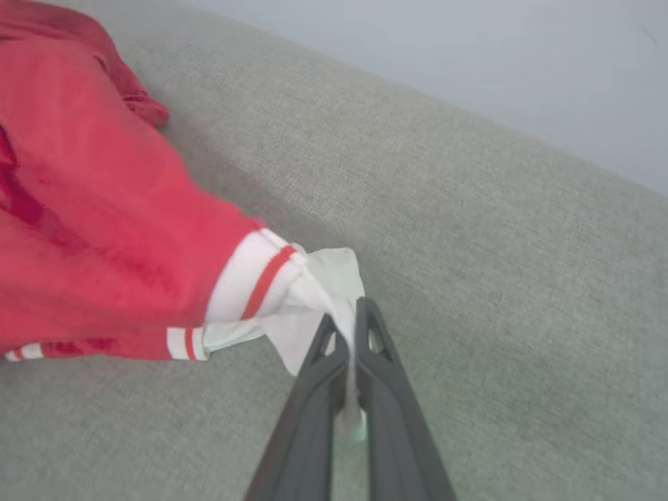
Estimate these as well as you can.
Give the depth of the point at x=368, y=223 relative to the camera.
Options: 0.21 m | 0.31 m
0.21 m
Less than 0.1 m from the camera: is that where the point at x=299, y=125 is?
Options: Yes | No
No
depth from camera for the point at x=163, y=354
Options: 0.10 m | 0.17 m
0.17 m
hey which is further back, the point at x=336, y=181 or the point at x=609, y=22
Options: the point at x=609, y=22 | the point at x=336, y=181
the point at x=609, y=22
